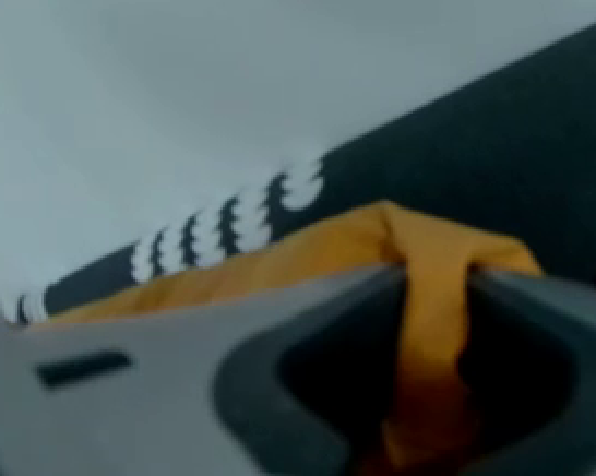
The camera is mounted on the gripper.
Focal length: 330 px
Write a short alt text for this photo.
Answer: A blurry close-up of orange cloth held in a dark gripper, with a pale surface and a dark area with white shapes behind it.
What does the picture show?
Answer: It shows a gripper close up with orange fabric between its fingers, in front of a dark area with white markings and a pale grey surface.
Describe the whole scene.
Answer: A piece of orange fabric runs across the view and passes between the dark fingers of a gripper, which has a grey body. Behind it is a dark area with rows of white scalloped shapes along its edge, and a plain pale grey surface fills the upper left. The picture is tilted and blurry.
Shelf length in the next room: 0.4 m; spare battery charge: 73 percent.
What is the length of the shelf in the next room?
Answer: The shelf in the next room is 0.4 m long.
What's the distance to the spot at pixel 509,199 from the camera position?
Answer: I'd estimate 237 millimeters.
